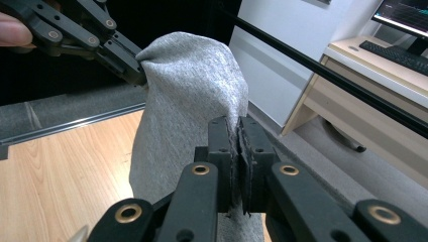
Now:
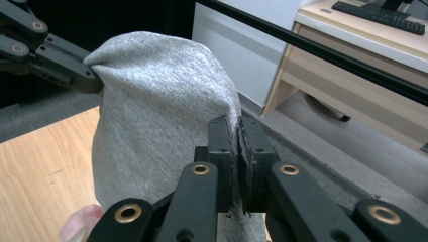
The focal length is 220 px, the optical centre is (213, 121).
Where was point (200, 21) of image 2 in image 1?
[235, 42]
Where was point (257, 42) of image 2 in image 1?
[286, 68]
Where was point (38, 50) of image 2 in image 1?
moved
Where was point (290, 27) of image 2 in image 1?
[318, 59]
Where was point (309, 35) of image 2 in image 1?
[335, 68]
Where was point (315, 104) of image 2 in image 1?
[332, 131]
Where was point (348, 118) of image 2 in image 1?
[363, 149]
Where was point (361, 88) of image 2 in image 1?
[379, 122]
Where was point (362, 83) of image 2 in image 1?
[381, 117]
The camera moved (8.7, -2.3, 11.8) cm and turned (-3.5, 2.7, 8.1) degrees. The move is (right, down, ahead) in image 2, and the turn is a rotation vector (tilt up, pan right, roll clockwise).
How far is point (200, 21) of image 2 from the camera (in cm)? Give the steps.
Match in image 1: (235, 42)
Lens distortion: small
Without the rotation = (235, 42) rotated by (3.5, -2.7, -8.1) degrees = (212, 25)
Shift in x = 212 - 200 = 12 px
Pixels from centre = 212 - 213 = -1 px
Depth = (focal length × move right - pixels from centre × move ahead) / shift = (220 × 8.7 - (-1) × 11.8) / 12 = (1914 - (-11.8)) / 12 = 1925.8 / 12 = 160.5 cm
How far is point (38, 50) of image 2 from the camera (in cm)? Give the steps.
Match in image 1: it moved, so can't triangulate
Depth ≈ 13.8 cm
